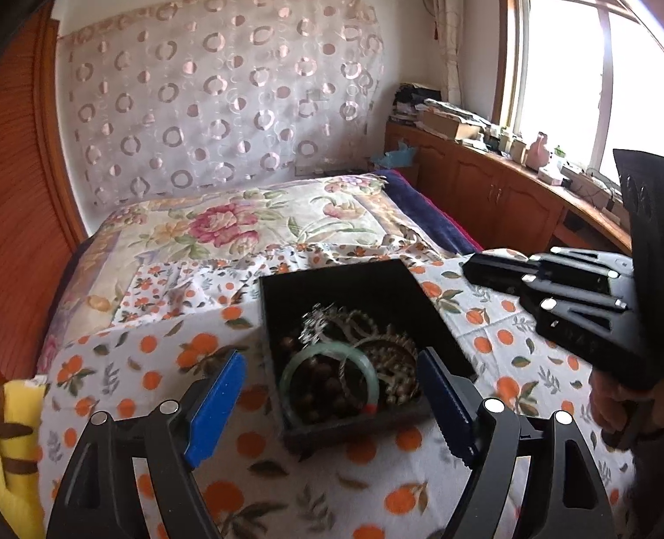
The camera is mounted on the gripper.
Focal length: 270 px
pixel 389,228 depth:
93.1cm
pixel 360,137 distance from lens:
189.6cm
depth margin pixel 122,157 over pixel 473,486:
127.1cm
